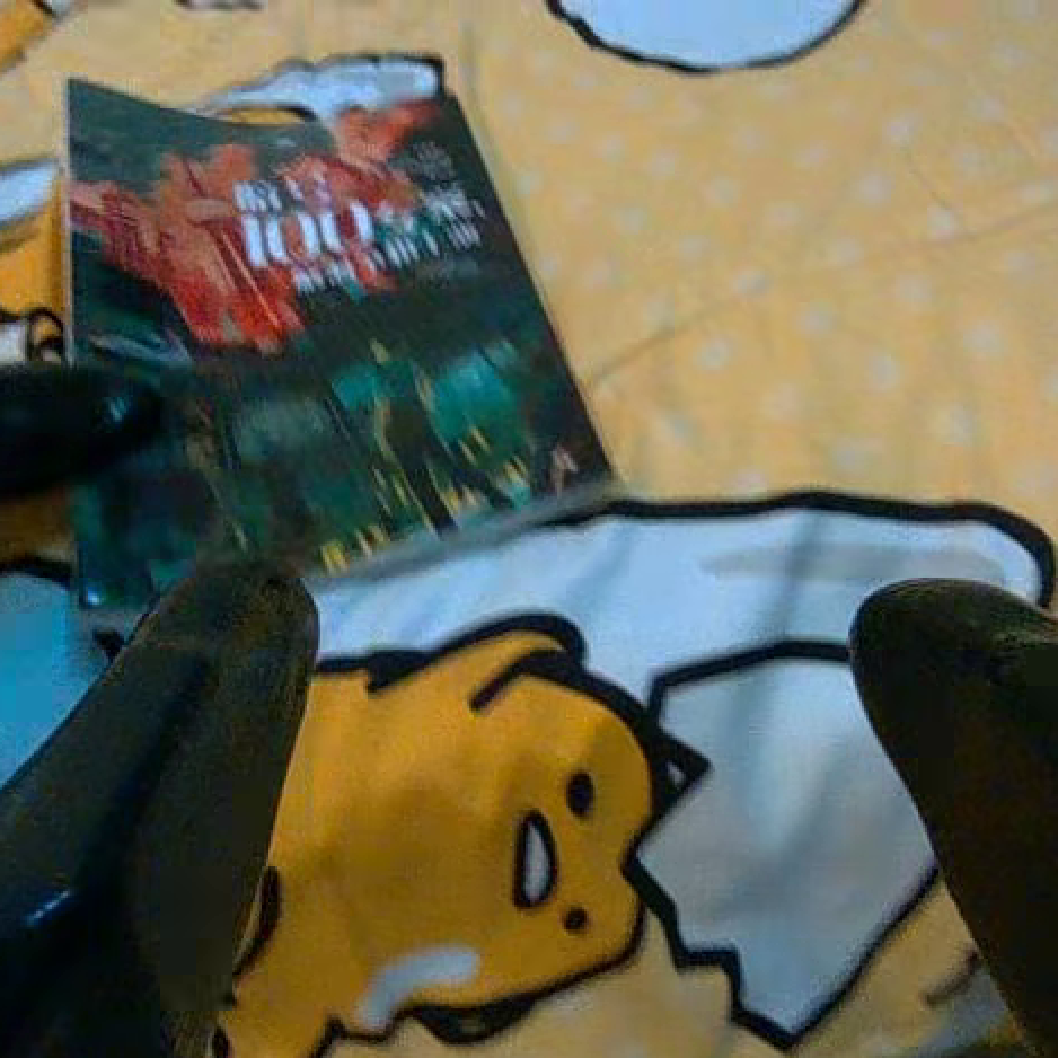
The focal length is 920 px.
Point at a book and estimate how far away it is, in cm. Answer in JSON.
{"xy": [319, 287], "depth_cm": 29.0}
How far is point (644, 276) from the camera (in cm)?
27.9
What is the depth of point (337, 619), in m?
0.236
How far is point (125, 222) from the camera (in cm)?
28.9
